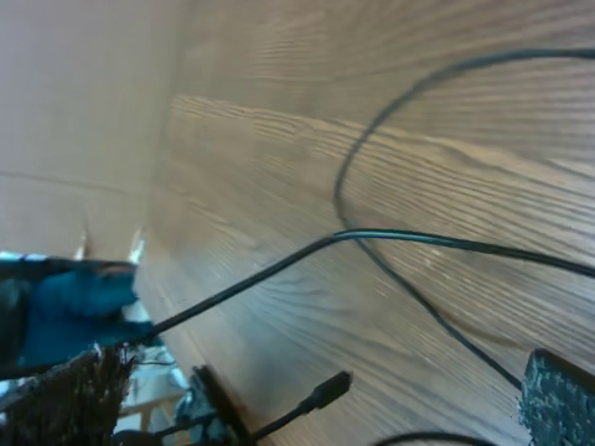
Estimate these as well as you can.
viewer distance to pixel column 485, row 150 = 273 mm
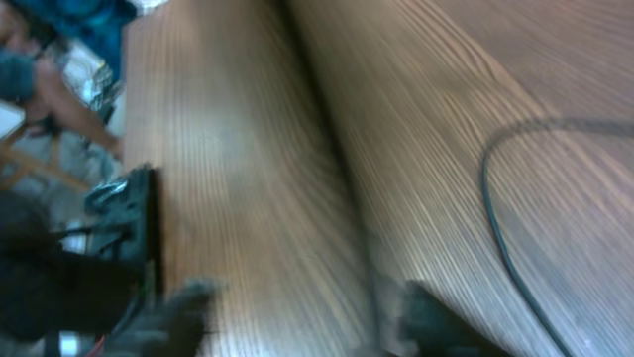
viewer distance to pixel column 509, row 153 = 244 mm
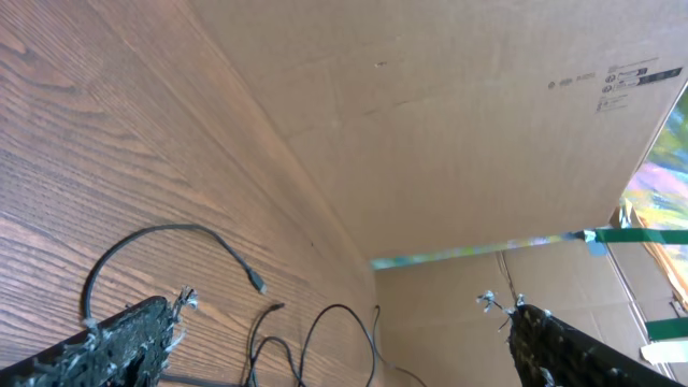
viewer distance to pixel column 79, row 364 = 63 mm
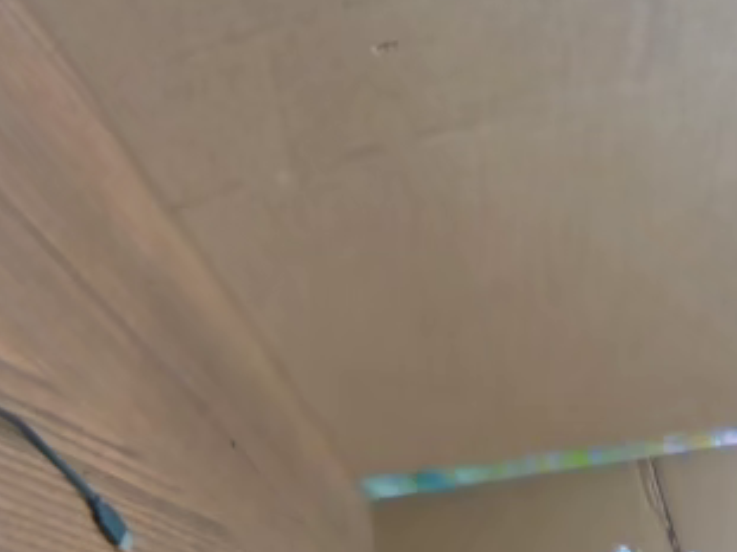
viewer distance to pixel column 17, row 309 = 431 mm
